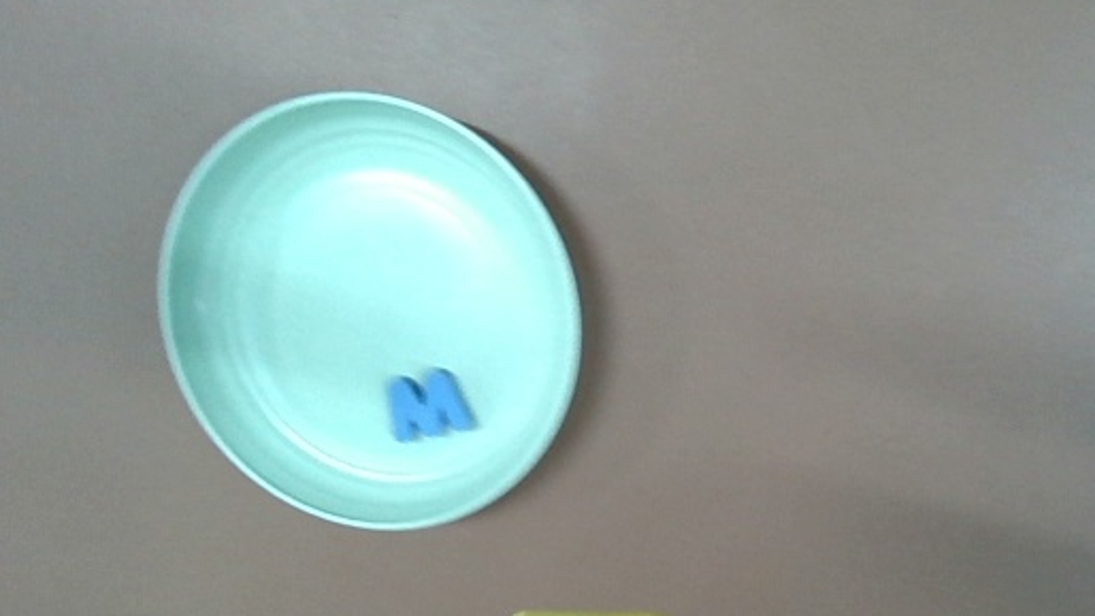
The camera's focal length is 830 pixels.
the blue letter grip opening (millimetres) = 37
